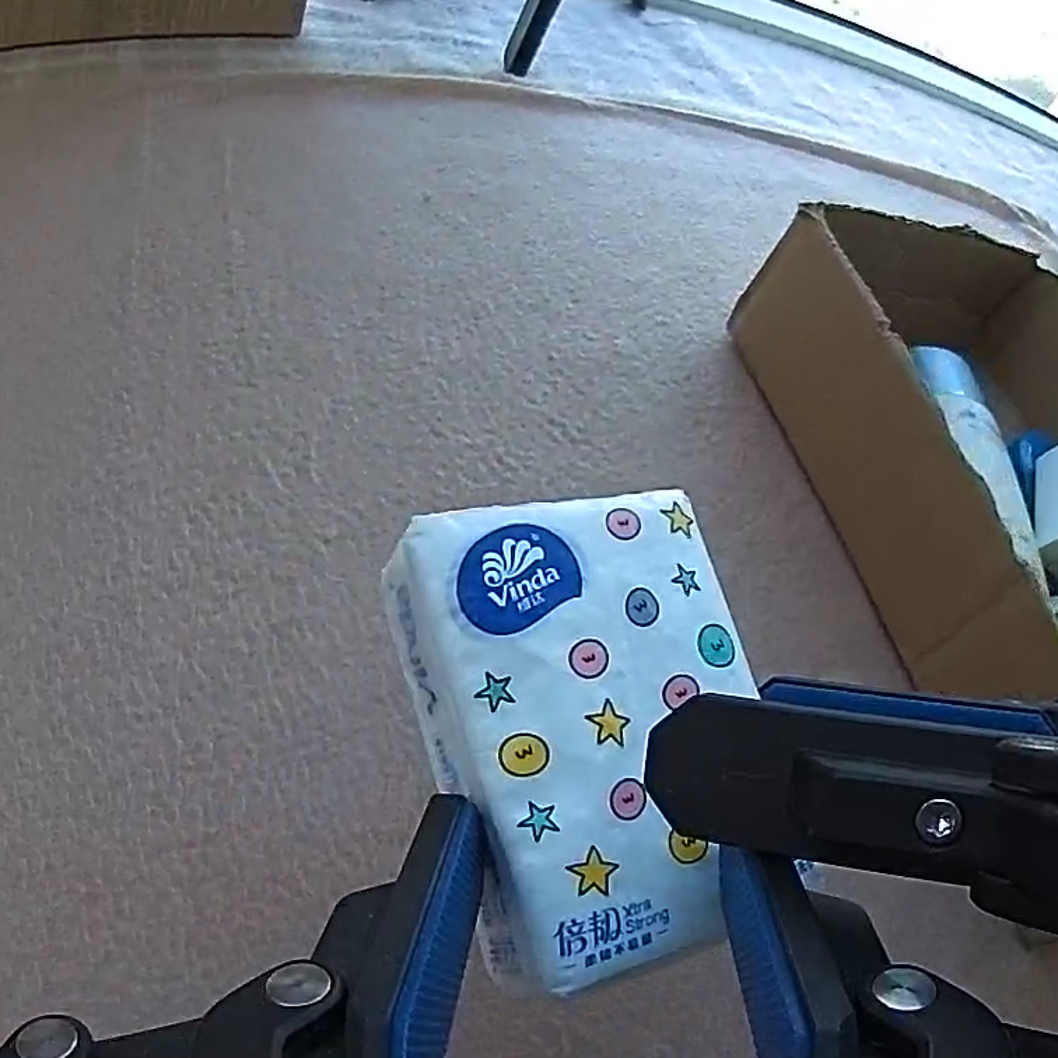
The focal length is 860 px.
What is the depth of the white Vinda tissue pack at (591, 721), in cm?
12.6
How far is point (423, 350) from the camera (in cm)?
26.2
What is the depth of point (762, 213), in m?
0.389
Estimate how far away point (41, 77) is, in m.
0.265
